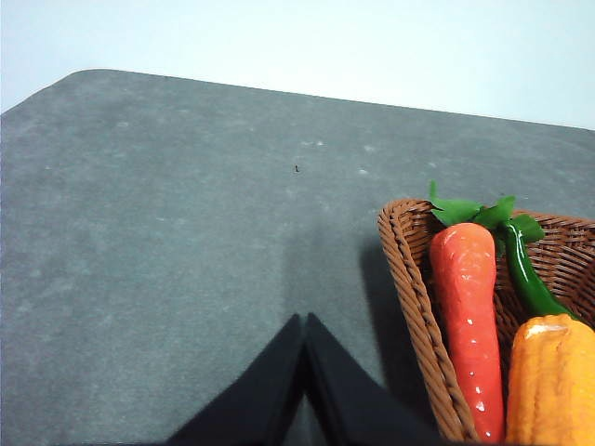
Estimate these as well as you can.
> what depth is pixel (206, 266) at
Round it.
Maybe 33 centimetres.
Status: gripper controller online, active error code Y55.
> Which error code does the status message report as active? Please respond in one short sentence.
The active error code is Y55.
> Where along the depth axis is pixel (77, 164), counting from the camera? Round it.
42 centimetres.
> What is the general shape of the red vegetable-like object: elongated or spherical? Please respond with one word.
Elongated
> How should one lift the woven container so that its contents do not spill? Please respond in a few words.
Keep it level and lift gently.
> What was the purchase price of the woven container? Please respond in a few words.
The photo cannot tell this.
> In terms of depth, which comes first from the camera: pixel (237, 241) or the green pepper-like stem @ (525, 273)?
The green pepper-like stem @ (525, 273) is nearer.
